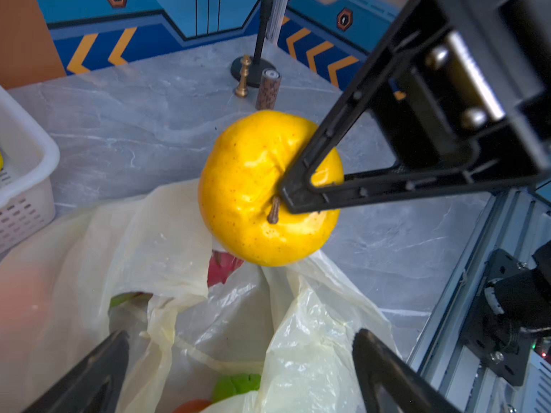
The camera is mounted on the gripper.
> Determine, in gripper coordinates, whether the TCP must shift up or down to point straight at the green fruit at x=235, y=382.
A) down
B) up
A) down
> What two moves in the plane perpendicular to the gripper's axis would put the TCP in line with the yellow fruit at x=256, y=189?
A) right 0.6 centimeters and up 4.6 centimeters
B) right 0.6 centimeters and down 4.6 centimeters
A) right 0.6 centimeters and up 4.6 centimeters
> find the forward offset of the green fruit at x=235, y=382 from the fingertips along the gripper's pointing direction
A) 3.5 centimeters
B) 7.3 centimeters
B) 7.3 centimeters
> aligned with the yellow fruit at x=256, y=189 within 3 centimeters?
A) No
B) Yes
A) No
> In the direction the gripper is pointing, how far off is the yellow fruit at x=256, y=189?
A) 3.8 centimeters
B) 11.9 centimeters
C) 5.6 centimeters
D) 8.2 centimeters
A) 3.8 centimeters
